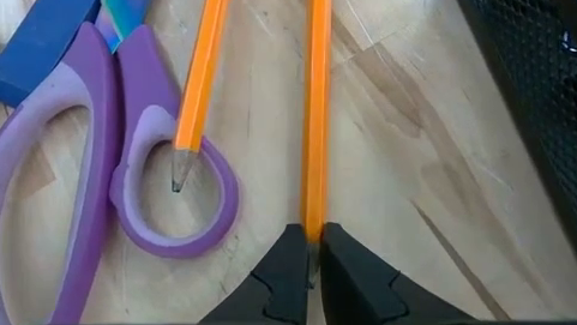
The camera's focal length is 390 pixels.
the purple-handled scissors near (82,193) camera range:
103 millimetres.
